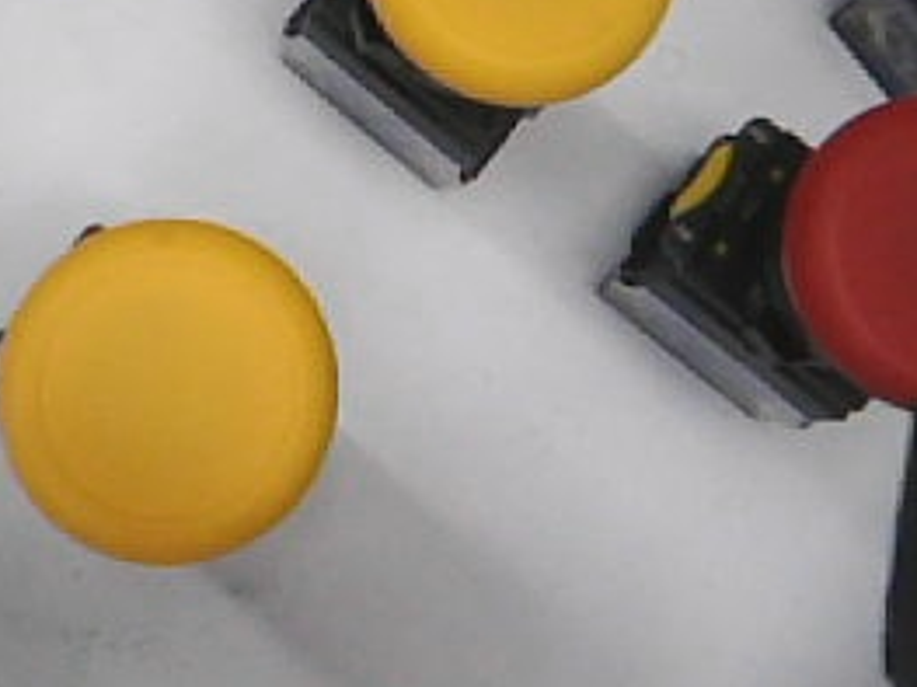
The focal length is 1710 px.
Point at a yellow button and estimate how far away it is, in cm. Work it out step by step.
Position in the image: (165, 357)
Edge pixels: (167, 221), (167, 563)
Span in the image = 563 - 221 = 342 px
Real span ≈ 3.7 cm
Distance = focal length * real span / span in the image = 1710 * 3.7 / 342 = 18.5 cm
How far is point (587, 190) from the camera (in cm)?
27.5
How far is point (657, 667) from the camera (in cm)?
26.5
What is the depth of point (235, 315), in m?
0.190
